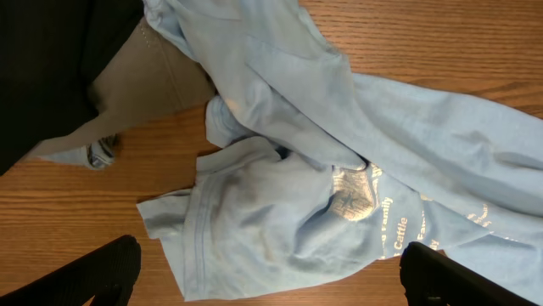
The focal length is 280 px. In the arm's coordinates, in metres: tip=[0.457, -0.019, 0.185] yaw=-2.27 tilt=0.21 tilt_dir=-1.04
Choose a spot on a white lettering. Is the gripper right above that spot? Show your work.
White lettering: pixel (400, 233)
Going straight down, the gripper lands at: (259, 142)
Gap right in the image ≈ 0.165 m
Gap up in the image ≈ -0.114 m
Image right, in the arm's axes = (cos(yaw), sin(yaw)) = (cos(-2.27), sin(-2.27)) = (-0.644, -0.765)
Image up, in the arm's axes = (-sin(yaw), cos(yaw)) = (0.765, -0.644)
Move = gap right × image right + gap up × image up = 0.165 × (-0.644, -0.765) + (-0.114) × (0.765, -0.644) = (-0.193, -0.053) m
New position = tip + move = (0.457, -0.019) + (-0.193, -0.053) = (0.264, -0.072) m
Length of the move = √((-0.193)² + (-0.053)²) = 0.200 m
Lined up (within 0.02 m)? 0.200 ≥ 0.02, so no
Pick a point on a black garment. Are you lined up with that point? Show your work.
Black garment: pixel (51, 69)
Going straight down, the gripper lands at: (259, 142)
Gap right in the image ≈ -0.129 m
Gap up in the image ≈ 0.063 m
Image right, in the arm's axes = (cos(yaw), sin(yaw)) = (cos(-2.27), sin(-2.27)) = (-0.644, -0.765)
Image up, in the arm's axes = (-sin(yaw), cos(yaw)) = (0.765, -0.644)
Move = gap right × image right + gap up × image up = -0.129 × (-0.644, -0.765) + 0.063 × (0.765, -0.644) = (0.131, 0.058) m
New position = tip + move = (0.457, -0.019) + (0.131, 0.058) = (0.588, 0.039) m
Length of the move = √(0.131² + 0.058²) = 0.143 m
Lined up (within 0.02 m)? 0.143 ≥ 0.02, so no
